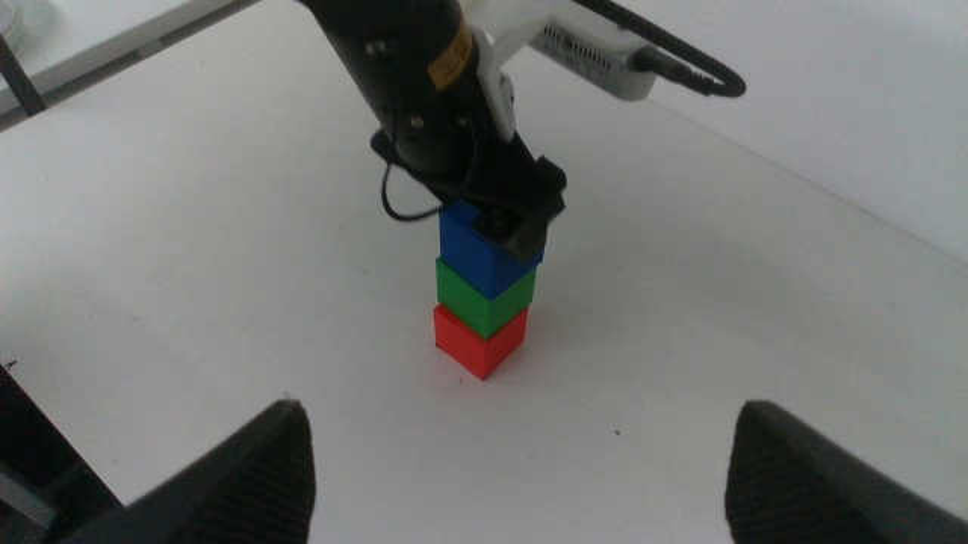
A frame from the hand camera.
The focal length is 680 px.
(1) In this image, how far are the gripper's fingertips from the green cube seen at (486, 315) (cm)? No need to be exact. Say it as you would aloud.
Solution: Thirty-three centimetres.
